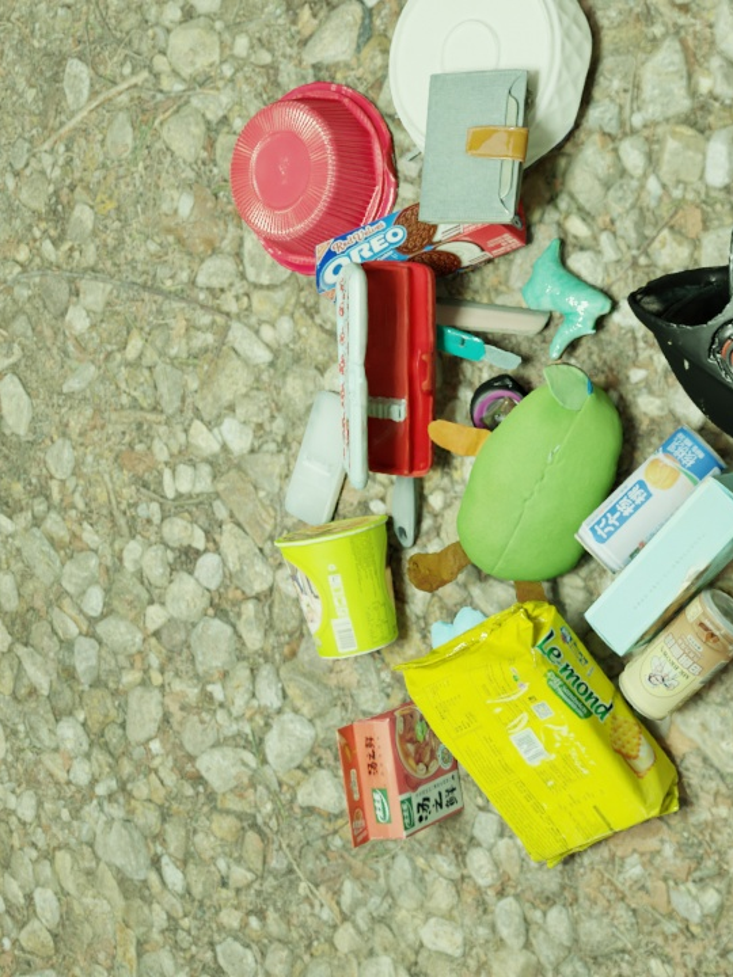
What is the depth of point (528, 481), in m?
1.066
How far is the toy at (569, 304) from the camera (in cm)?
112.0
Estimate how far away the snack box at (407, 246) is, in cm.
116.9
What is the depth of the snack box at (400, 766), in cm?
117.6
